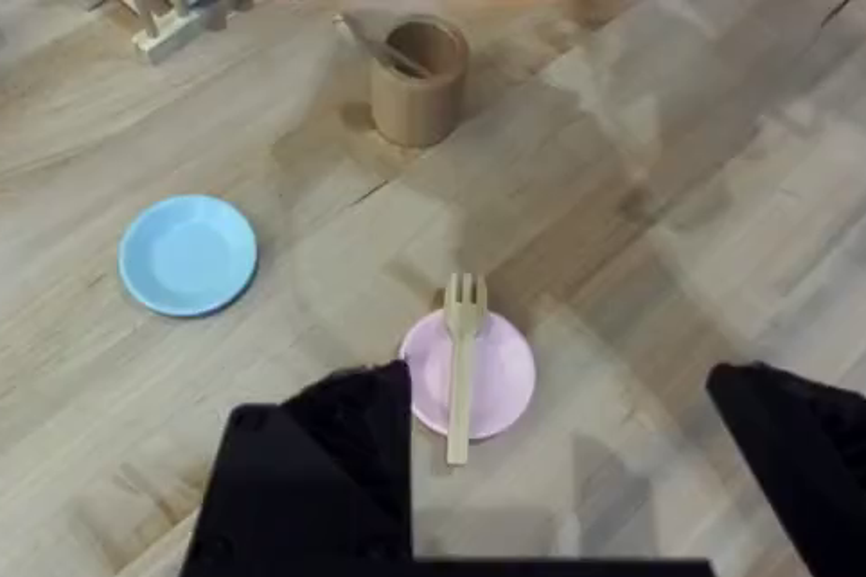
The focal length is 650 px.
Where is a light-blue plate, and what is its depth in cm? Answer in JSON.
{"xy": [189, 256], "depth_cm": 39.3}
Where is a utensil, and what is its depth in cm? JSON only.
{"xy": [457, 365], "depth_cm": 37.6}
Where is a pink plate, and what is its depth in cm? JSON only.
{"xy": [494, 376], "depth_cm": 37.9}
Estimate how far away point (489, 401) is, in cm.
37.3
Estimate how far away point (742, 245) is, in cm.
42.9
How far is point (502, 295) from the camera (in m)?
0.40
